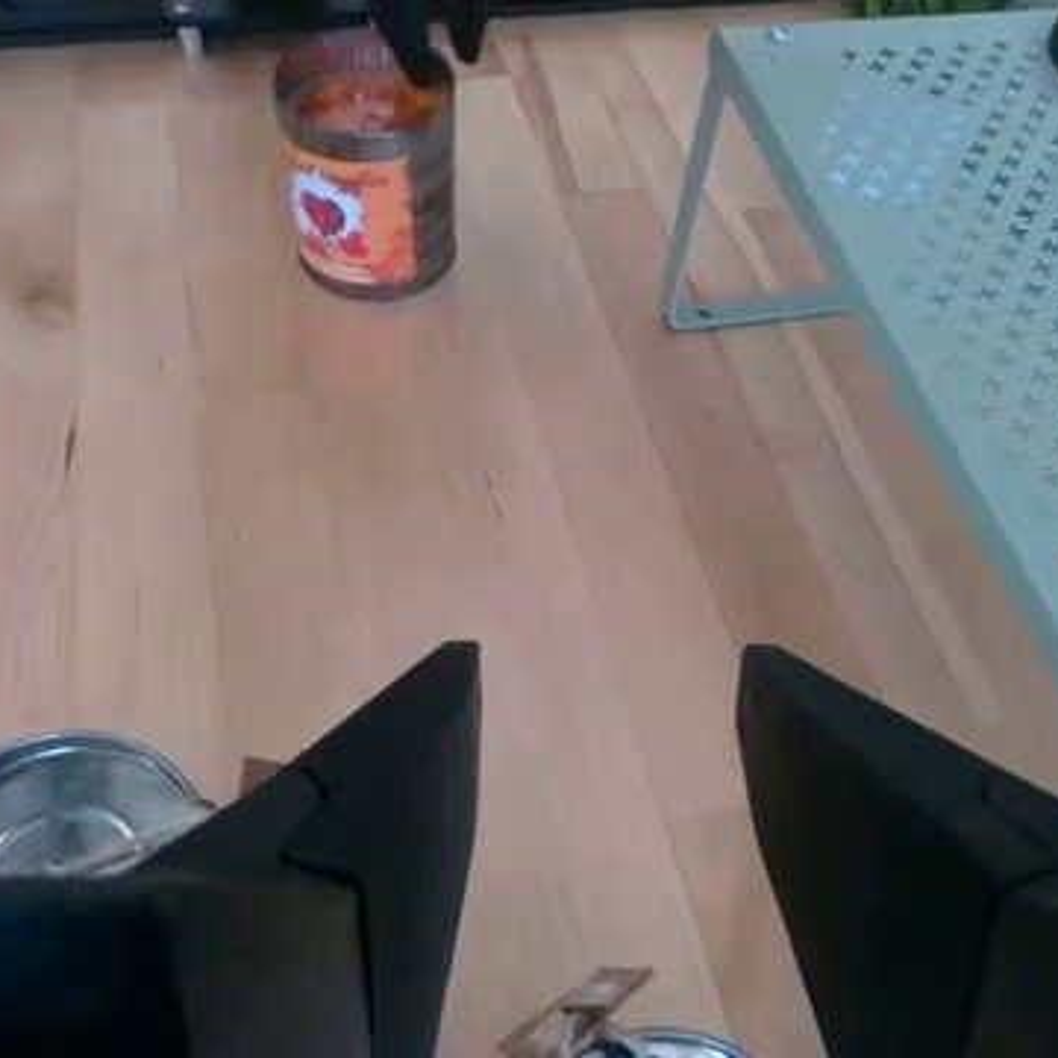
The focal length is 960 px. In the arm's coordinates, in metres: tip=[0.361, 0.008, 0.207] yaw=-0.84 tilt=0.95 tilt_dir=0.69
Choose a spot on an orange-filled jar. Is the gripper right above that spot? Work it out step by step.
Orange-filled jar: at (368, 127)
Where the gripper would land: (521, 988)
Gap right in the picture ~ -0.069 m
Gap up in the picture ~ 0.301 m
Picture right, in the arm's axes = (cos(yaw), sin(yaw)) = (cos(-0.84), sin(-0.84)) = (0.667, -0.745)
Picture up, in the arm's axes = (-sin(yaw), cos(yaw)) = (0.745, 0.667)
Move = gap right * picture right + gap up * picture up = -0.069 * (0.667, -0.745) + 0.301 * (0.745, 0.667) = (0.178, 0.252) m
Goal = tip + move = (0.361, 0.008) + (0.178, 0.252) = (0.539, 0.260) m
Distance to move = sqrt(0.178**2 + 0.252**2) = 0.309 m
Lined up (within 0.02 m)? 0.309 >= 0.02, so no
